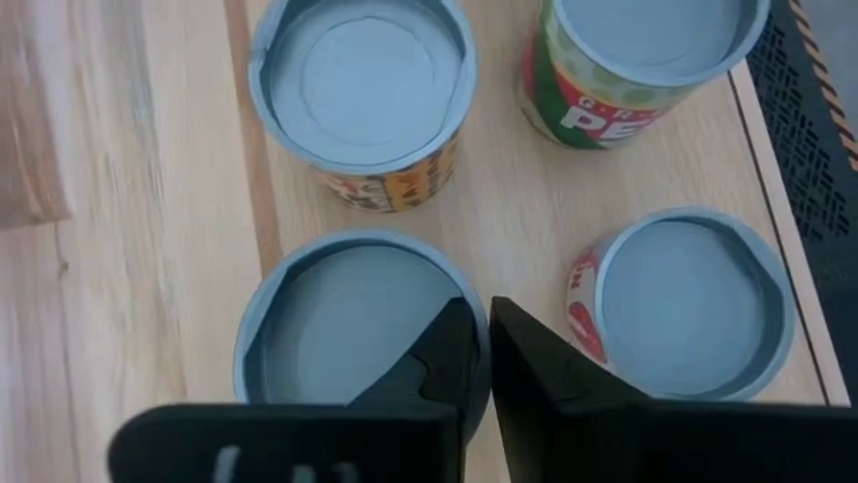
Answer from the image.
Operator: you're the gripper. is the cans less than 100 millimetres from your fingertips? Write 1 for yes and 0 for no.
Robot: 1
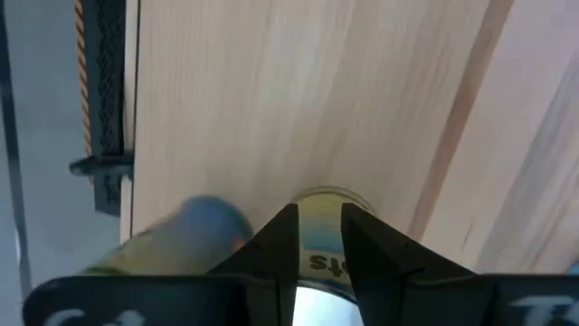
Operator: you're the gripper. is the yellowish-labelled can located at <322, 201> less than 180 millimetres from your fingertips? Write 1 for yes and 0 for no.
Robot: 1
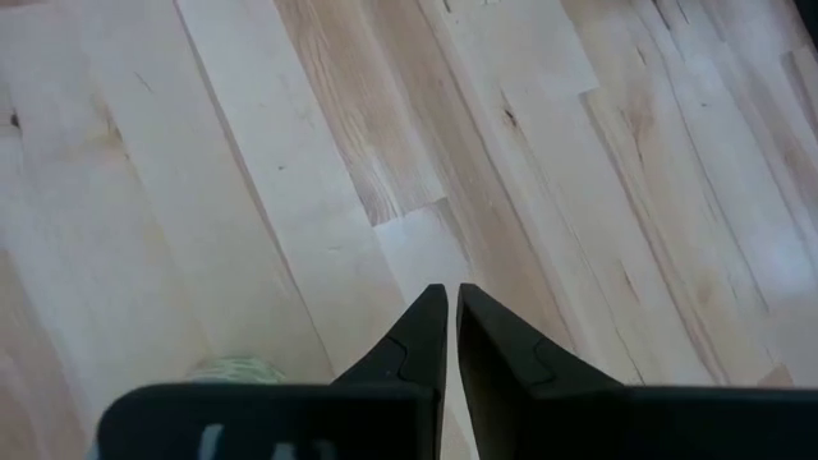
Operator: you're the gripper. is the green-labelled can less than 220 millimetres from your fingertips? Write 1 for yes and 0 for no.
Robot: 1
